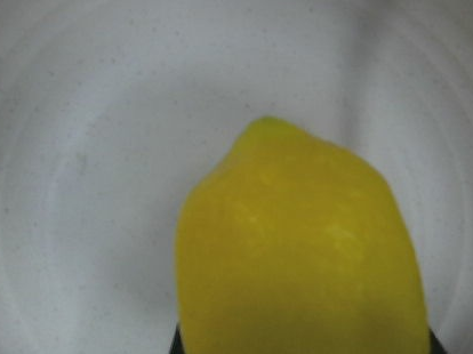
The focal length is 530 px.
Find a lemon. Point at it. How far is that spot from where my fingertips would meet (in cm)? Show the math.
Where the fingertips would meet: at (300, 346), depth ≈ 16.0 cm
Lemon: at (303, 315), depth ≈ 11.1 cm
Ahead = object depth - fingertip depth = 11.1 - 16.0 = -4.9 cm
Right of the fingertips ≈ -0.3 cm
Down from the fingertips ≈ -2.4 cm
Distance = √(ahead² + right² + down²) = √((-4.9)² + (-0.3)² + (-2.4)²) = 5.5 cm
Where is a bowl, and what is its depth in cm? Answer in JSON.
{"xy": [93, 64], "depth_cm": 15.4}
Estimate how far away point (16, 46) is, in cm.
14.6
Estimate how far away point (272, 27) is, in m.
0.153
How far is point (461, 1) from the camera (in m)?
0.137
